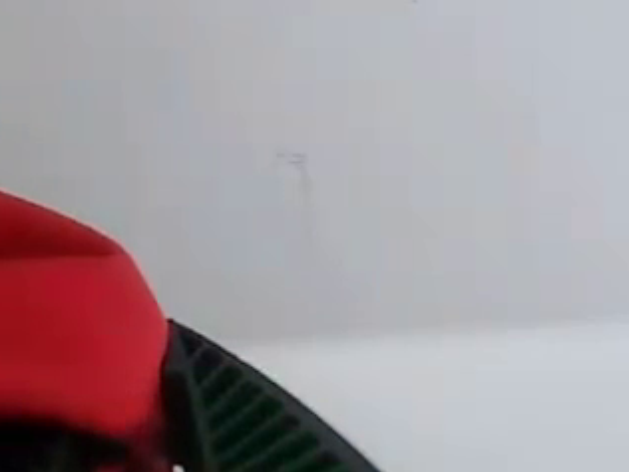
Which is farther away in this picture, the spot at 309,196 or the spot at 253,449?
the spot at 309,196

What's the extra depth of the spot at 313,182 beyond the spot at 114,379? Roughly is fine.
14 in

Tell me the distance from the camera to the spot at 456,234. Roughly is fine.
18 in

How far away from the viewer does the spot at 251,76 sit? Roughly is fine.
18 in

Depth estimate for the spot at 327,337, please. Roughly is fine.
18 in

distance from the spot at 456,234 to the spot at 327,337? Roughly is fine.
3 in

